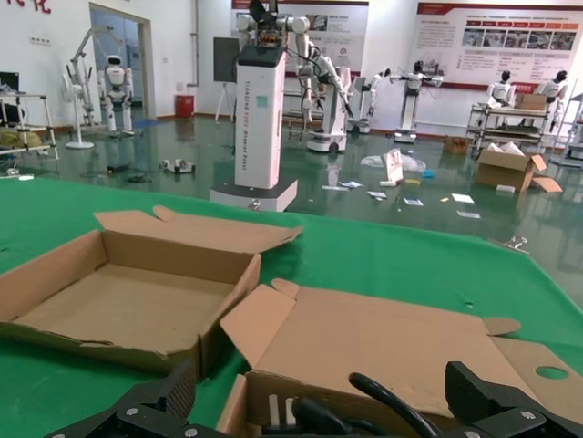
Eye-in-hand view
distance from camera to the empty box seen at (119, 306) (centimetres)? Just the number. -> 44
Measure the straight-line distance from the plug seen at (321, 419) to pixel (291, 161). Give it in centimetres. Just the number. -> 459
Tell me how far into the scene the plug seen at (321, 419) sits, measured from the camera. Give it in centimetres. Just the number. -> 25
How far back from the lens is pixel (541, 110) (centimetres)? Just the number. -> 545
